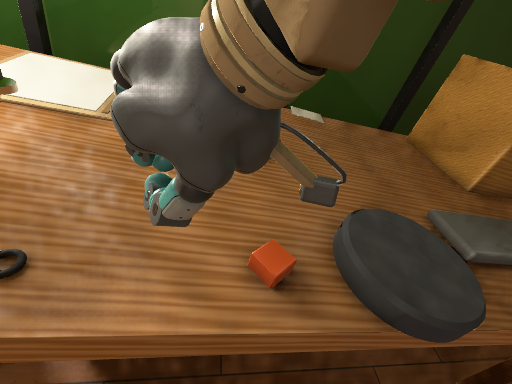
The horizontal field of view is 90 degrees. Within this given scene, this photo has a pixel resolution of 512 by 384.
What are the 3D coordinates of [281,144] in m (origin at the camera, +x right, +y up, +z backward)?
(0.017, 0.032, -0.170)

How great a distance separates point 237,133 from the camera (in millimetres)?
132

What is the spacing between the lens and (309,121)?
0.96 metres

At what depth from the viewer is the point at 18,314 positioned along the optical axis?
0.847 ft

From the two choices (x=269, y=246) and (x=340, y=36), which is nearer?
(x=340, y=36)

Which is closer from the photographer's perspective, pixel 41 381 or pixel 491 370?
pixel 41 381

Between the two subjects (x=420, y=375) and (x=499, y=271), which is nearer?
(x=499, y=271)

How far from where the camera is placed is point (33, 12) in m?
0.92

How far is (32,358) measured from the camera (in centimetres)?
27.2

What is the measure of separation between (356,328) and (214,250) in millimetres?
224

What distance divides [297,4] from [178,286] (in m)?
0.32

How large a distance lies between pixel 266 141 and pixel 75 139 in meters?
0.51

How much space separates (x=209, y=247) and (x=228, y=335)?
128 millimetres

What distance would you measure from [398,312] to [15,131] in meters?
0.71

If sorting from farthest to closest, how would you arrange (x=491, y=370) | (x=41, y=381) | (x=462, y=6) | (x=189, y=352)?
(x=462, y=6) > (x=491, y=370) > (x=41, y=381) > (x=189, y=352)

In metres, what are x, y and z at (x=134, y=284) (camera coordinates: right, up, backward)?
(-0.149, -0.113, -0.312)

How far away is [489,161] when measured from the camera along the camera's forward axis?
30.30 inches

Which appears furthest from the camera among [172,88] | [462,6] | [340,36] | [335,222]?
[462,6]

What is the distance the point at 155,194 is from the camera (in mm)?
180

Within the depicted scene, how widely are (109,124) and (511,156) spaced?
1091 millimetres

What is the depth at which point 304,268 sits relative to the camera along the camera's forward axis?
1.315 ft

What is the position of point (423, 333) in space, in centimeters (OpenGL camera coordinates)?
(22.5, -19.0, -34.2)

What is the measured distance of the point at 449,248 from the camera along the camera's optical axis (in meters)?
0.46
